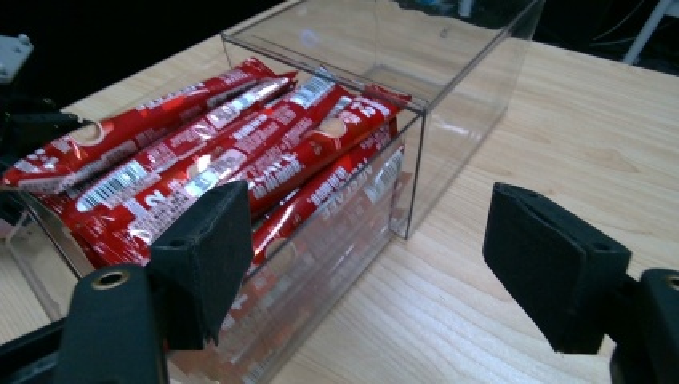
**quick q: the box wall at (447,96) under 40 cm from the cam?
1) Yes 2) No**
1

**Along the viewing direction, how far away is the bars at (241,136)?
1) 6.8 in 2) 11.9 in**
1

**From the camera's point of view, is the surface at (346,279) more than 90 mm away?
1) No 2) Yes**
2

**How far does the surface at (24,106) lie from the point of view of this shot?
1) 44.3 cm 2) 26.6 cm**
2

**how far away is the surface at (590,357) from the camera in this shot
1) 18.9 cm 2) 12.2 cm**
1

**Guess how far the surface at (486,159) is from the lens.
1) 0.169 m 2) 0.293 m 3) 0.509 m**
2

